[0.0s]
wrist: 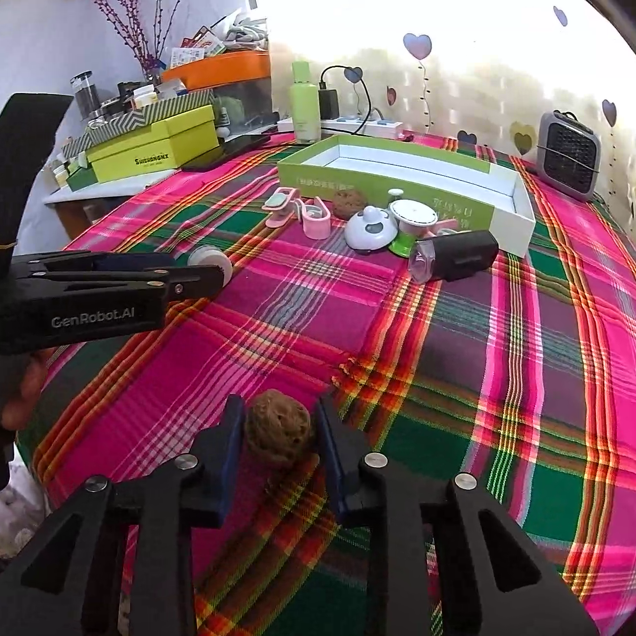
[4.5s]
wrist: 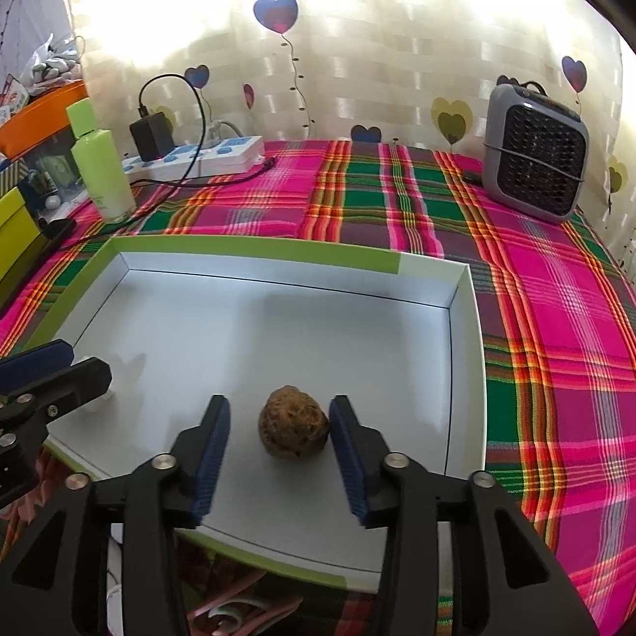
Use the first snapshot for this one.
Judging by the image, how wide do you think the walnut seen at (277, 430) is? For the walnut seen at (277, 430), the width is 26 millimetres.
